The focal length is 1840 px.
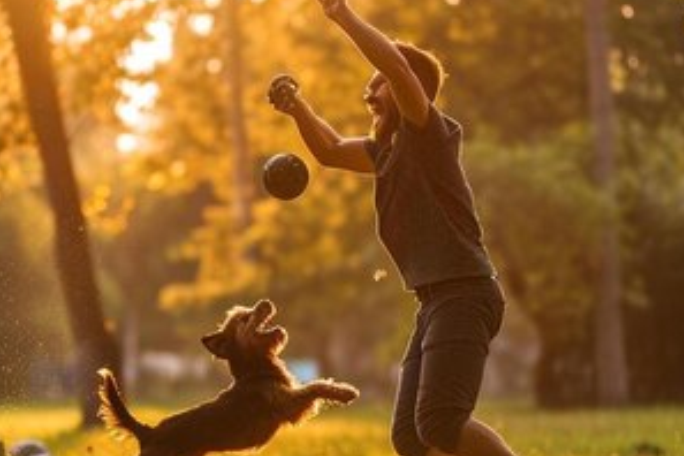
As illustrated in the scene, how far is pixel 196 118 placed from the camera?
1462 inches

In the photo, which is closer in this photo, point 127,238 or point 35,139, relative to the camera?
point 35,139

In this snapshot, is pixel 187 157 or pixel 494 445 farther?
pixel 187 157

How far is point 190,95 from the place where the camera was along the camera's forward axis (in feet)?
123

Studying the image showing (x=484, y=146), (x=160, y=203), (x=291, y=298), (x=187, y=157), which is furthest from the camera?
(x=160, y=203)

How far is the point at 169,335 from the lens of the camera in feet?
251

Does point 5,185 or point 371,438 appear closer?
point 371,438

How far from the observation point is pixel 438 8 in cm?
3513

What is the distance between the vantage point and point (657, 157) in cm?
3579

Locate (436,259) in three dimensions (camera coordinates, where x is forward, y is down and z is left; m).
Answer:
(8.18, 0.14, -0.42)

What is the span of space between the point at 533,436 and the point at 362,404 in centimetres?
2040

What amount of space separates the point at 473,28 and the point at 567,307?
604 centimetres

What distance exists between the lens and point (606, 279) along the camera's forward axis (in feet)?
103

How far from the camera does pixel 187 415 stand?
28.3 ft

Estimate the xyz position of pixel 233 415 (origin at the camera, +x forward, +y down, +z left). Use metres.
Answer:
(8.62, 0.88, 0.51)

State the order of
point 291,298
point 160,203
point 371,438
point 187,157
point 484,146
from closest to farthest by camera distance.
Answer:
point 371,438 → point 484,146 → point 187,157 → point 291,298 → point 160,203

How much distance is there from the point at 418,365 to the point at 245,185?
29.8m

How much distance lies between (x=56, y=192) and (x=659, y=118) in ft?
53.7

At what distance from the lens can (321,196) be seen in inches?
1433

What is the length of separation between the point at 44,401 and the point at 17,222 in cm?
630

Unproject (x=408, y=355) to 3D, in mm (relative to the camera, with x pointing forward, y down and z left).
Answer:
(8434, 587, -307)

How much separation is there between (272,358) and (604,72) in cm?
2343

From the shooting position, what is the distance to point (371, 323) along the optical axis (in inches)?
2527
